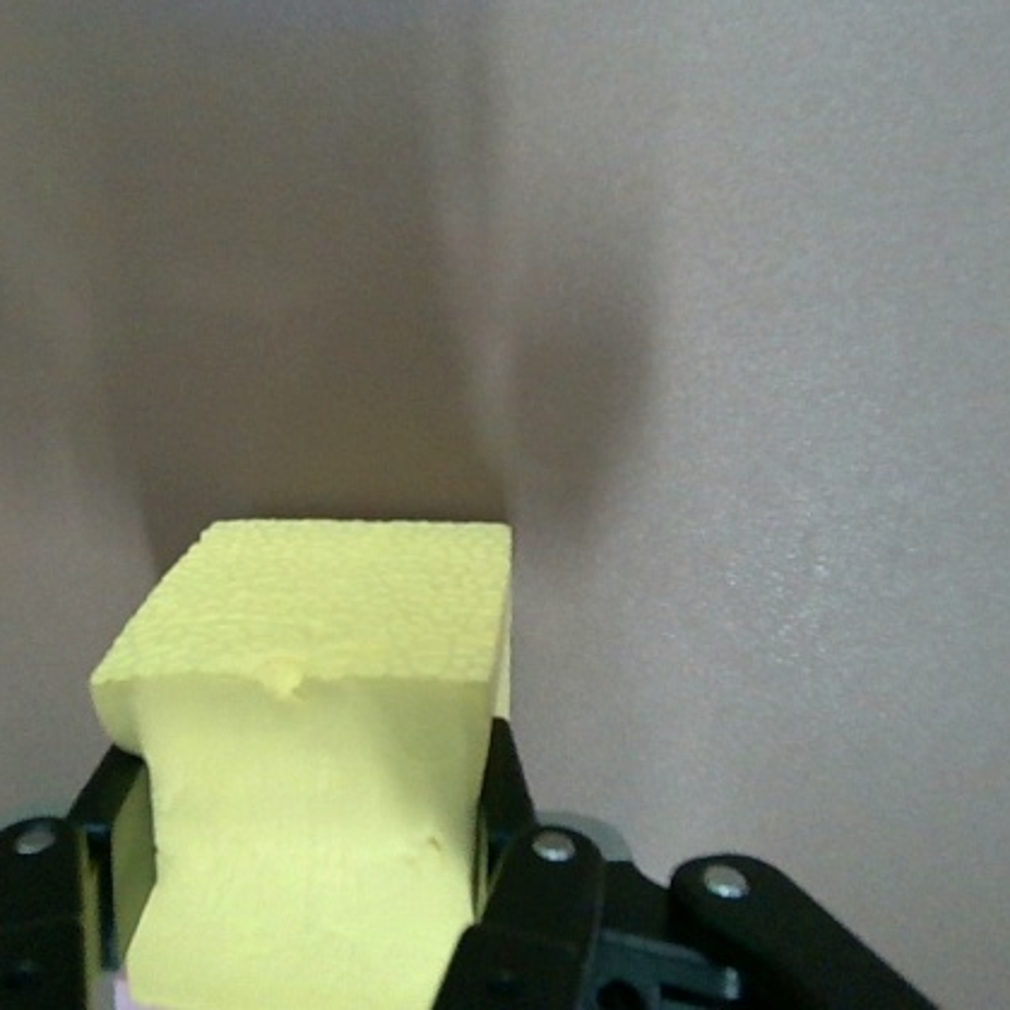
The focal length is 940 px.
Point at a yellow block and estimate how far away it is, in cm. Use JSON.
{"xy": [304, 686], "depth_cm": 12.8}
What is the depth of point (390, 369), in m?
0.173
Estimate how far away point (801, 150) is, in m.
0.150
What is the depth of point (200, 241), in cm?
17.3
